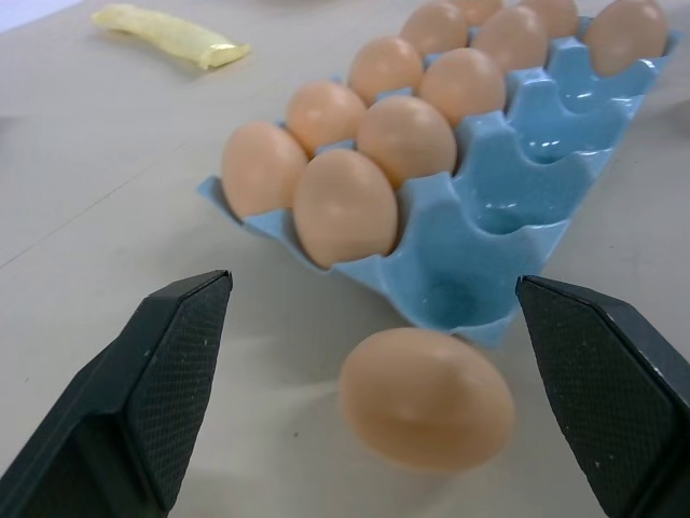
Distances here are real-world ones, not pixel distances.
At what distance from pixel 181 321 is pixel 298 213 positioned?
3.65 inches

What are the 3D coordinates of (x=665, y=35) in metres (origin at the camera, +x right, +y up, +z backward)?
(0.171, 0.121, -0.224)

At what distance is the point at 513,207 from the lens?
18.2 cm

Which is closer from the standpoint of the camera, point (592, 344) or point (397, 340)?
point (592, 344)

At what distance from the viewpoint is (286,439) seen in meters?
0.134

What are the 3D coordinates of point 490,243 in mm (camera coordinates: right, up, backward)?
(51, 6, -151)

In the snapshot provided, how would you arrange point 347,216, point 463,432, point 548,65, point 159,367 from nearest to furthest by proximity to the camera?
1. point 159,367
2. point 463,432
3. point 347,216
4. point 548,65

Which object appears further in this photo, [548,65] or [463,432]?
[548,65]

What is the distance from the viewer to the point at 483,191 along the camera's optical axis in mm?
182

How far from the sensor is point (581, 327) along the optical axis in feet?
0.249

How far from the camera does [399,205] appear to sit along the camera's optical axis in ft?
0.529

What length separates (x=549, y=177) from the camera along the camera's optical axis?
0.175 meters

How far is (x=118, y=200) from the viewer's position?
24.7cm

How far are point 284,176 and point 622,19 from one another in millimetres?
205

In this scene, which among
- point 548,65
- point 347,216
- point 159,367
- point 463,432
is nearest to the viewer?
point 159,367

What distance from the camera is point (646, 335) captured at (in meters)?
0.067

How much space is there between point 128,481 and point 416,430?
0.221 ft

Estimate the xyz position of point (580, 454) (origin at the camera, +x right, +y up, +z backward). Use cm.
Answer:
(4.3, -3.5, -7.6)

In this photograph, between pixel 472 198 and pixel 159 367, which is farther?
pixel 472 198

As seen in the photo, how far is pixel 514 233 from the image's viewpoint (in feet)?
0.487

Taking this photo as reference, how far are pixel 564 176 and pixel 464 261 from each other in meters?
0.060

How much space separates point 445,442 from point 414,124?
0.380 ft

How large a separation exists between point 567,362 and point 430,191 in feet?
0.287
